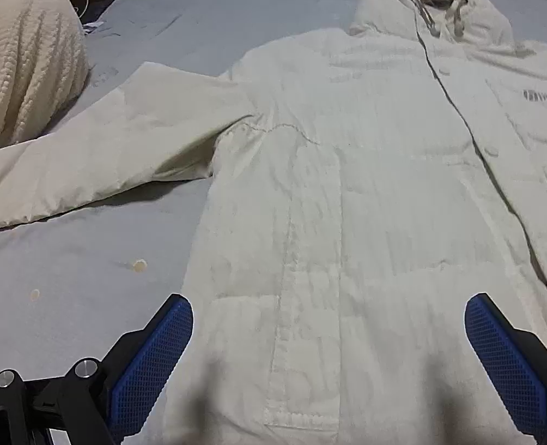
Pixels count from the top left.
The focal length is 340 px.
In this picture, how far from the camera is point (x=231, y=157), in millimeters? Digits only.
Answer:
260
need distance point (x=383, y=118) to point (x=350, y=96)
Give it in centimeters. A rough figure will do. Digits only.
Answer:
5
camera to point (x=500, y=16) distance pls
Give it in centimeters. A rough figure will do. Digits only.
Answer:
36
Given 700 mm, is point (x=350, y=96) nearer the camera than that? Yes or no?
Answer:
Yes.
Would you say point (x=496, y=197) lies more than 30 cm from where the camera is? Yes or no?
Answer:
No.
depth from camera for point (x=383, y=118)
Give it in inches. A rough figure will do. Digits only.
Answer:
12
